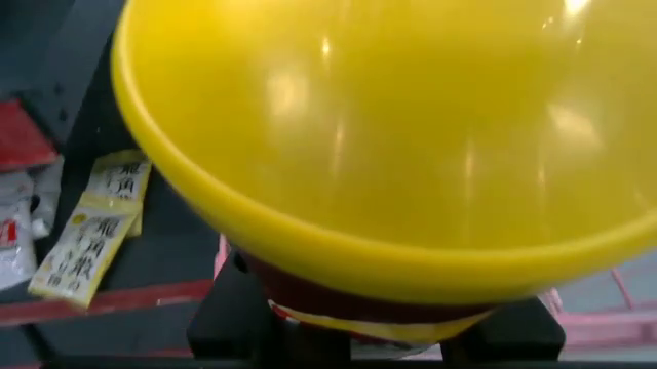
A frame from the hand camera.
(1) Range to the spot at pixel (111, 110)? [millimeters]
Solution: 604
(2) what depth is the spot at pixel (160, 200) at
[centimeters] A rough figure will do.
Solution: 65
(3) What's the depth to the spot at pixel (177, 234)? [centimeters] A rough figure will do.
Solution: 61
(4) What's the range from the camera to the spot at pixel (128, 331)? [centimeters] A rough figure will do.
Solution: 93
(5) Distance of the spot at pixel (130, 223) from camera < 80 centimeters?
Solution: Yes
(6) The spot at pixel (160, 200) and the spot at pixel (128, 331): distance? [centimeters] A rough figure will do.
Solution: 52
